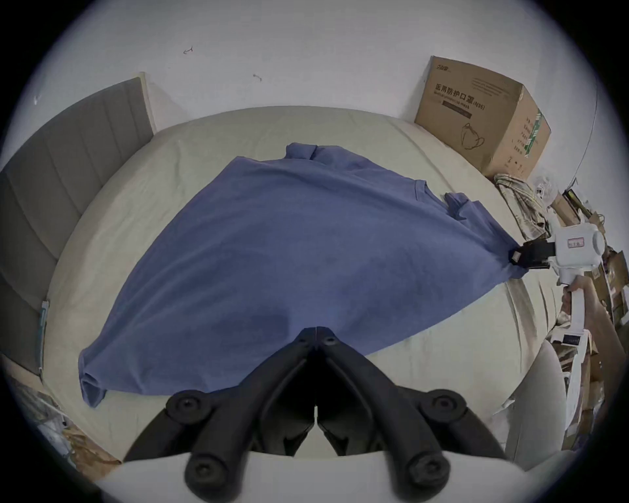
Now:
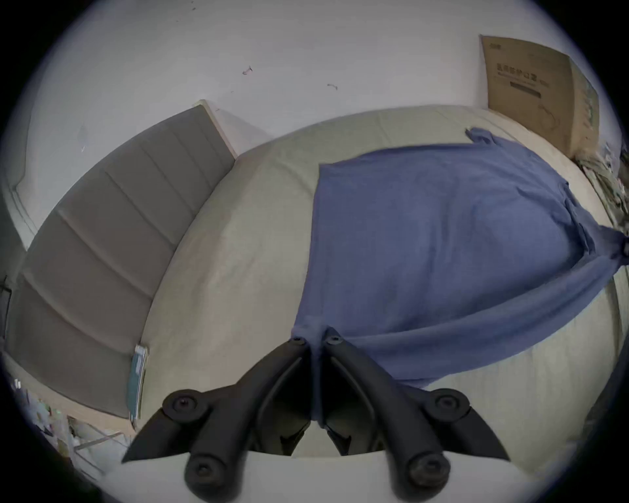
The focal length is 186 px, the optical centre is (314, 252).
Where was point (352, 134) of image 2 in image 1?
[249, 125]
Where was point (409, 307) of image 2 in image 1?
[183, 266]
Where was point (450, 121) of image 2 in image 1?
[353, 125]
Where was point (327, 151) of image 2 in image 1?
[216, 138]
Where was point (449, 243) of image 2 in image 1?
[244, 220]
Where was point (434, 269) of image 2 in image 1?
[216, 239]
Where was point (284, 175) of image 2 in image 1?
[172, 156]
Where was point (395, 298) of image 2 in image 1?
[177, 258]
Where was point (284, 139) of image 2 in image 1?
[198, 121]
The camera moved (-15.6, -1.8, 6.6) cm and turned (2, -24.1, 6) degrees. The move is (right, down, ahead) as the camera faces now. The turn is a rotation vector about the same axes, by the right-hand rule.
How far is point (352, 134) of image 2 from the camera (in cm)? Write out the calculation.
In image 1: (249, 125)
Lens distortion: too large to triangulate
Depth by eye ≈ 51.6 cm
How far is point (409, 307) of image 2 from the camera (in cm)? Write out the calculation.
In image 1: (183, 266)
Lens distortion: too large to triangulate
Depth by eye ≈ 16.2 cm
